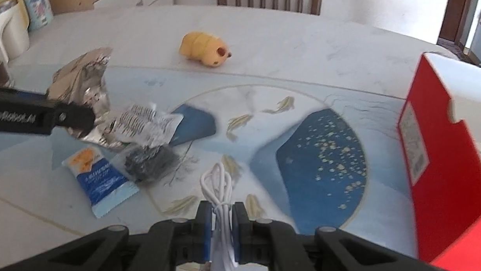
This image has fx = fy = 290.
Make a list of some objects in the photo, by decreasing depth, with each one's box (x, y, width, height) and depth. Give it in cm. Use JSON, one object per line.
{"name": "yellow toy", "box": [179, 32, 53, 35], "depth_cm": 41.7}
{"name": "white printed packet", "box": [103, 103, 80, 45], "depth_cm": 32.4}
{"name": "white printed packet", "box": [63, 146, 75, 72], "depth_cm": 26.8}
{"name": "silver foil bag", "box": [48, 48, 76, 103], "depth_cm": 20.9}

